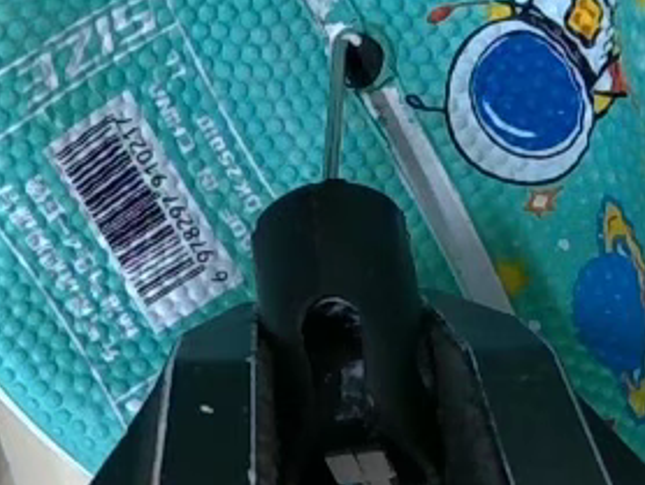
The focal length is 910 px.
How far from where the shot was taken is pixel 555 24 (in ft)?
0.39

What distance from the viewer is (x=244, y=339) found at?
87mm

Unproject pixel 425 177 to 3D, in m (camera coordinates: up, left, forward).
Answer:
(0.009, -0.014, 0.124)

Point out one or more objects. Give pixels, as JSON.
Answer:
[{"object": "thin metal needle", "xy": [337, 119]}]

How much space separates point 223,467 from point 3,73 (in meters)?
0.07

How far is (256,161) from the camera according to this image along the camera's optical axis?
123 mm

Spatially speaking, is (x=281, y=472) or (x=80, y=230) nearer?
(x=281, y=472)

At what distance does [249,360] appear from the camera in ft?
0.27

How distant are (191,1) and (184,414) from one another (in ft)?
0.21

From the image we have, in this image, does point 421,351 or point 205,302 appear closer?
point 421,351

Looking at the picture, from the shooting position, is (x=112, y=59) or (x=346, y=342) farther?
(x=112, y=59)

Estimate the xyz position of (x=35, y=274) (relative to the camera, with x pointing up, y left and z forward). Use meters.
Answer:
(-0.004, 0.037, 0.117)

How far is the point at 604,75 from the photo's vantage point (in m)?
0.12

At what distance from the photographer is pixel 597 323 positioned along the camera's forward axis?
0.11m

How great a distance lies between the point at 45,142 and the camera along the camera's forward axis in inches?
4.54

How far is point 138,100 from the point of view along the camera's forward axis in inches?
4.67

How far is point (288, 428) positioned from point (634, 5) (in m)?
0.05
